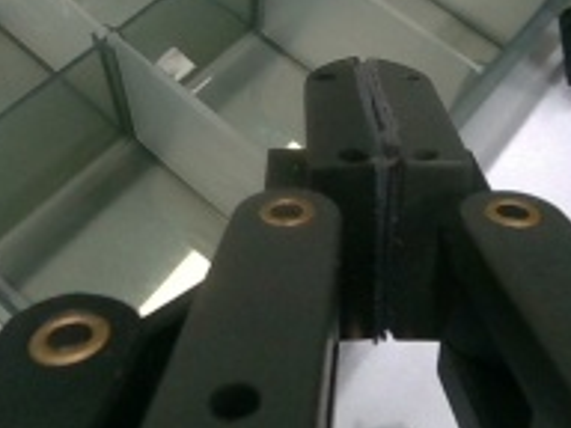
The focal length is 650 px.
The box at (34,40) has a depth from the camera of 6.7 inches.
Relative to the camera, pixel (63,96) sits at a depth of 5.3 inches.
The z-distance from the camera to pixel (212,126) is 5.0 inches.
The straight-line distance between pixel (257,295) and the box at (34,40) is 5.4 inches.
